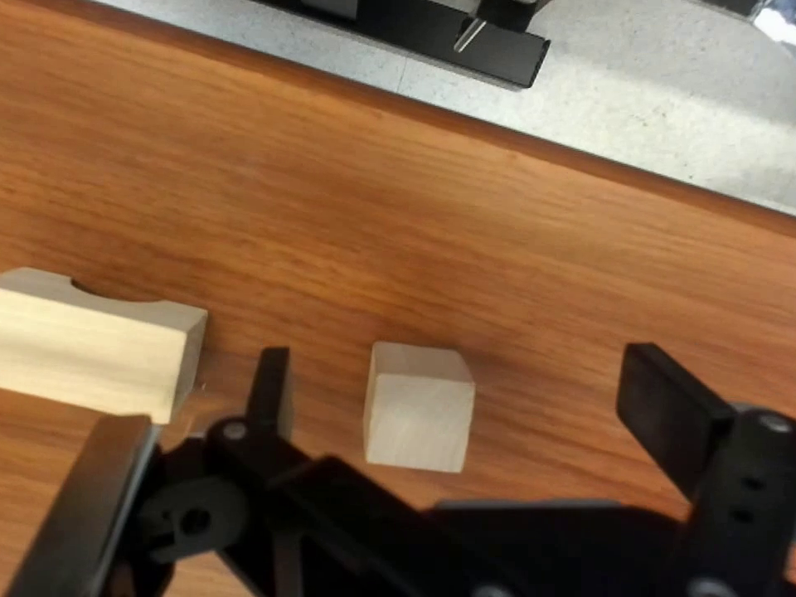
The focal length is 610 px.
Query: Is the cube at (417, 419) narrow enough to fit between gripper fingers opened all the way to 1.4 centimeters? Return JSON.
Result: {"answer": false}
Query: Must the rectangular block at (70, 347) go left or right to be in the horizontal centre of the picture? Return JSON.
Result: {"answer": "right"}
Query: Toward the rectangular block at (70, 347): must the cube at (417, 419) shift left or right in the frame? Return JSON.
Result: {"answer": "left"}
